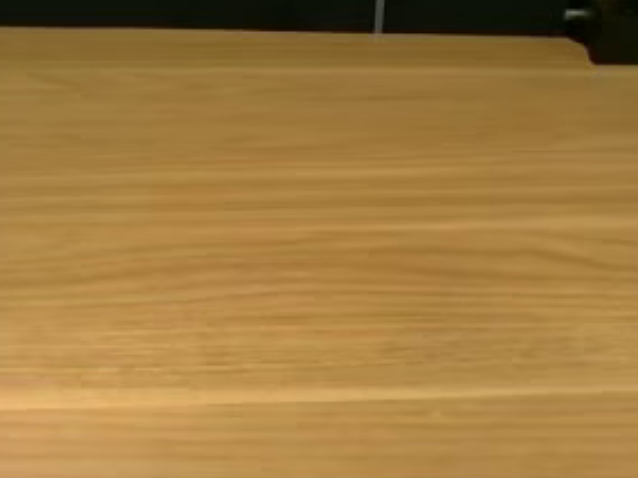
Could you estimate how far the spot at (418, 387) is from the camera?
Roughly 32.2 centimetres.

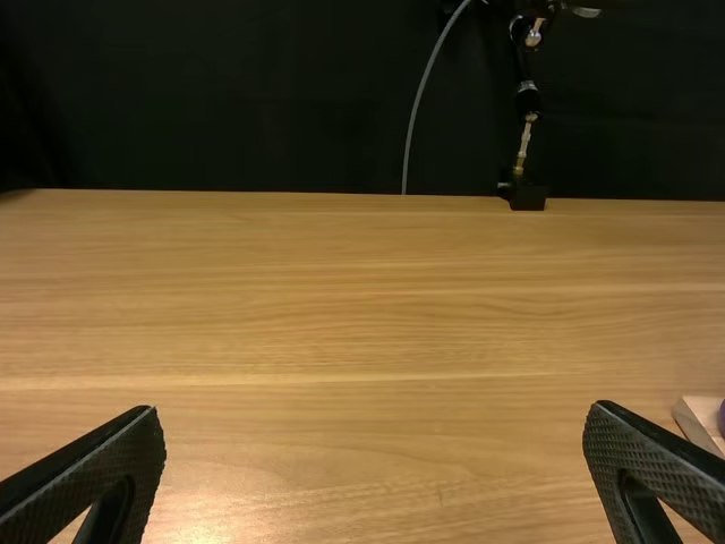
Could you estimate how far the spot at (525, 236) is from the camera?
Roughly 52.2 centimetres.

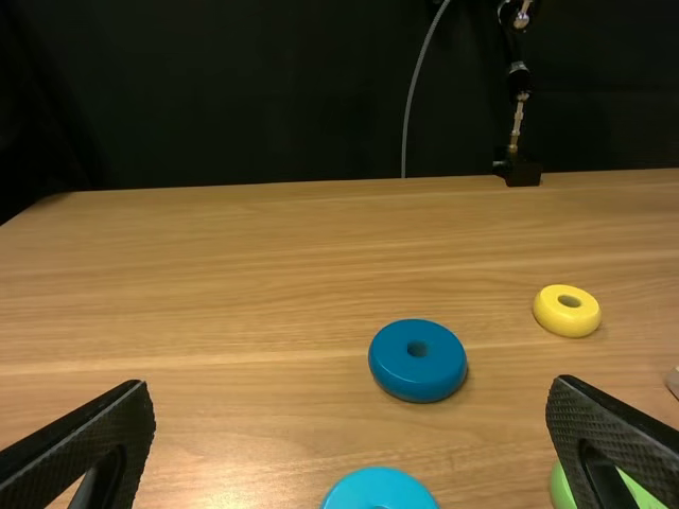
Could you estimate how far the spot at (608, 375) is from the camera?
Roughly 28.3 centimetres.

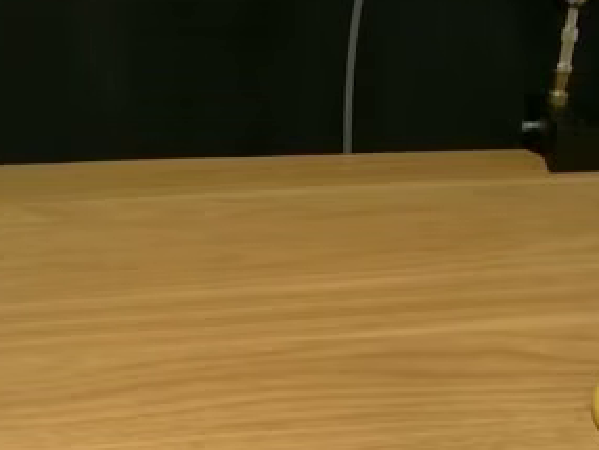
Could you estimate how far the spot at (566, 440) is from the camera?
Roughly 33.3 centimetres.

